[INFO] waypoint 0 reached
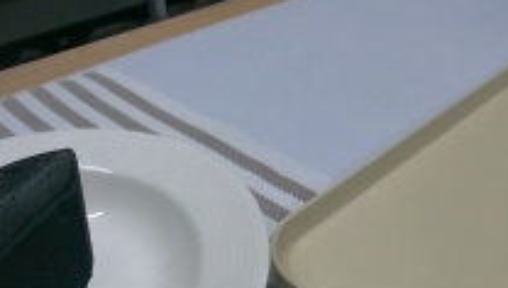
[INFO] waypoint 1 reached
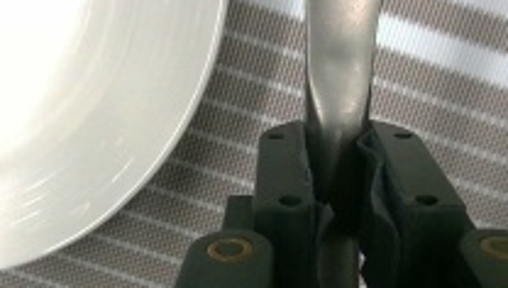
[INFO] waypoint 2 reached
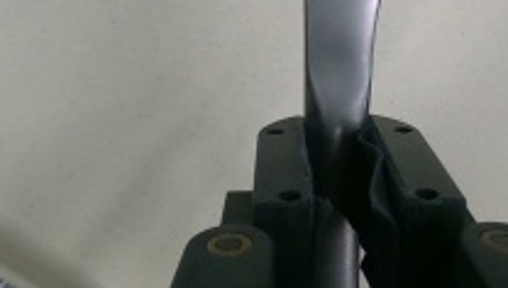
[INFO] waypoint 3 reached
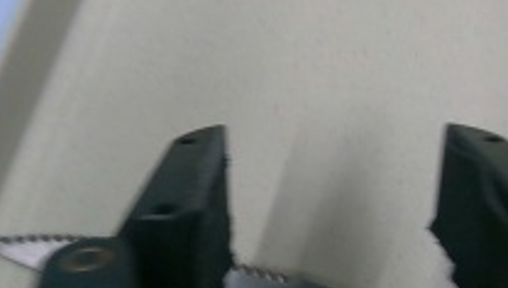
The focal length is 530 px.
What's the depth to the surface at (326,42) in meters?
0.139
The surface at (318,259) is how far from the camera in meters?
0.127
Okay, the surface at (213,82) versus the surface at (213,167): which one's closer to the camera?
surface at (213,167)
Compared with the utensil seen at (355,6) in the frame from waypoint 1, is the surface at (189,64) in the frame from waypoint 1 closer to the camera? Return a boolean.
False
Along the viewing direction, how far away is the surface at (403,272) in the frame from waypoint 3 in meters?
0.126
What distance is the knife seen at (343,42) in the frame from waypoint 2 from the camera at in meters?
0.092
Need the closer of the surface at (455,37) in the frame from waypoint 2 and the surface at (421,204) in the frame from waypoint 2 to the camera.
surface at (421,204) in the frame from waypoint 2
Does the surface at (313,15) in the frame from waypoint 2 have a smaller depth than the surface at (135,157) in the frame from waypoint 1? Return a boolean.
True
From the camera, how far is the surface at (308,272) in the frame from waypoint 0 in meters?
0.248
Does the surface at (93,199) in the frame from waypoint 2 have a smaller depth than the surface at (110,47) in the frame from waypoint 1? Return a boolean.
True
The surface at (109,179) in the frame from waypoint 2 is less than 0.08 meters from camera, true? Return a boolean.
False
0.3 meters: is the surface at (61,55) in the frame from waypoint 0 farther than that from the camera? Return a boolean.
True
